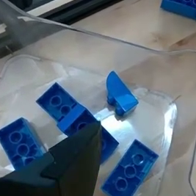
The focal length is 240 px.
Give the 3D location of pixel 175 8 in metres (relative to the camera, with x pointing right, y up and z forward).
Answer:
(0.109, 0.126, 0.320)

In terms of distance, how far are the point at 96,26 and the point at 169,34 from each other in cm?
10.2

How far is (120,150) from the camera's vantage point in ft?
0.929

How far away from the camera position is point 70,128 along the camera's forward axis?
0.782 ft

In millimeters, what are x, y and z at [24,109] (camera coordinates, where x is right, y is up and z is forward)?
(-87, -14, 300)

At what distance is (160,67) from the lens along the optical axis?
1.019 ft

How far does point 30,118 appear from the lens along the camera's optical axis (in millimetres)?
297

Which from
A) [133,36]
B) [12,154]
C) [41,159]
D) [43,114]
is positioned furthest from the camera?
[133,36]

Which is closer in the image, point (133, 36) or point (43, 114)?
point (43, 114)

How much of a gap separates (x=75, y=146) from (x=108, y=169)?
208 mm

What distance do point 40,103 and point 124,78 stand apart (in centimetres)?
10.9

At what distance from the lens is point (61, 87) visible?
0.279m

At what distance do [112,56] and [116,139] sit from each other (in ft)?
0.355

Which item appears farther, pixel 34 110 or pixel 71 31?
pixel 71 31

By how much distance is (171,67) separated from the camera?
31.0 cm

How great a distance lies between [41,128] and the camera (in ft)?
0.962

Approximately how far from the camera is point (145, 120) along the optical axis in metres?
0.292

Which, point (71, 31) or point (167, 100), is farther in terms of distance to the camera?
point (71, 31)

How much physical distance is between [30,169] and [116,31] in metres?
0.286

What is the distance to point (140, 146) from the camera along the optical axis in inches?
10.33

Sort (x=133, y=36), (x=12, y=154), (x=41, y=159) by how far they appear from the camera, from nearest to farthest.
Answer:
(x=41, y=159) < (x=12, y=154) < (x=133, y=36)

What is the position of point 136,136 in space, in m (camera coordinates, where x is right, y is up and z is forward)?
(0.048, -0.046, 0.287)

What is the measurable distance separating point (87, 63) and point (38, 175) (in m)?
0.259
